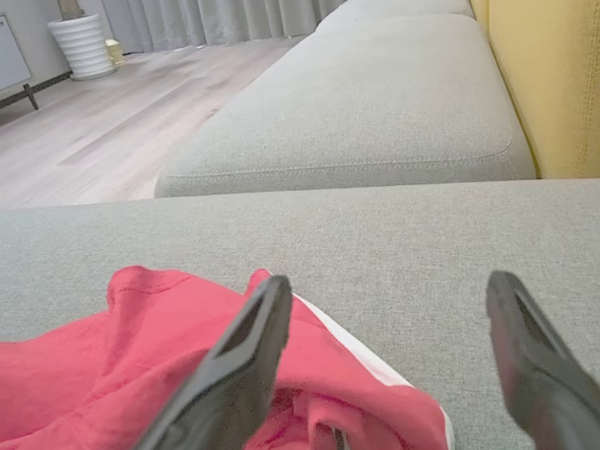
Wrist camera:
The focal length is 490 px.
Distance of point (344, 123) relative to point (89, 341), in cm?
Somewhere around 51.3 cm.
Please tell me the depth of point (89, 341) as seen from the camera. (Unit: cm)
Maybe 31.3 cm.
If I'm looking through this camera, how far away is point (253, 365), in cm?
Somewhere near 8.5 cm.
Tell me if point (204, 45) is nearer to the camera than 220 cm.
no
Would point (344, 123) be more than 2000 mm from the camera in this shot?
no
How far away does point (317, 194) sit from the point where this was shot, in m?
Roughly 0.523 m.
